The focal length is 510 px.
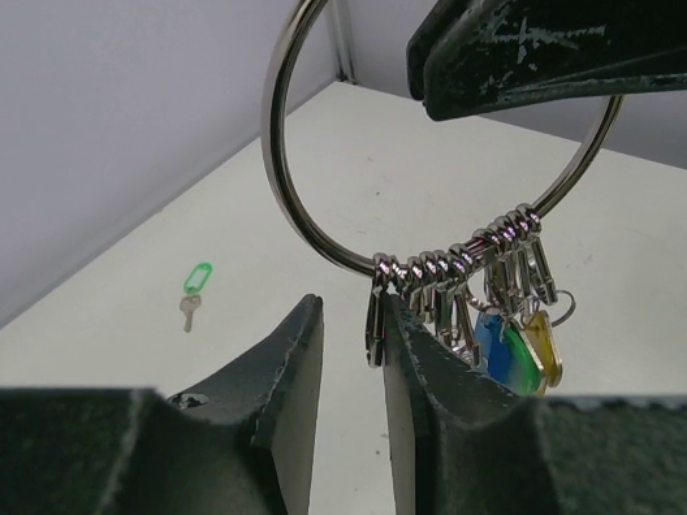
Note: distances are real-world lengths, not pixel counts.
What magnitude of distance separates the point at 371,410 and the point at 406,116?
1.628ft

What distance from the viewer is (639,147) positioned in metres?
0.699

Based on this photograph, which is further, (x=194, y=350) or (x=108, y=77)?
(x=108, y=77)

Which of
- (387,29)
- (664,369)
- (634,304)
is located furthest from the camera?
(387,29)

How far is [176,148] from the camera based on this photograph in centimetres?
75.6

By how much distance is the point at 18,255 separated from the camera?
640mm

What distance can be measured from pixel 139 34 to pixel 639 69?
684mm

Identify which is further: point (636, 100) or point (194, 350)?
point (636, 100)

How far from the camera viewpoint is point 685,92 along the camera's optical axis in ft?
2.029

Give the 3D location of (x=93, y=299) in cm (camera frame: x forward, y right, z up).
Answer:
(63.6, -30.9, -5.2)

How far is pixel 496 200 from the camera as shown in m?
0.636

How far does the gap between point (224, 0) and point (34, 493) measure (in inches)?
31.70

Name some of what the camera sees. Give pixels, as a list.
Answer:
- keyring (273, 121)

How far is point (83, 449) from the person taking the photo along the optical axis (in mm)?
33

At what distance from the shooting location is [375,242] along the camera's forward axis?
62.2 cm

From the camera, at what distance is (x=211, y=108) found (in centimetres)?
77.6

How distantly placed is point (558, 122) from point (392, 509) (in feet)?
1.929

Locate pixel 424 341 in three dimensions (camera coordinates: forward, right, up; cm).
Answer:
(10.4, 1.7, -1.7)
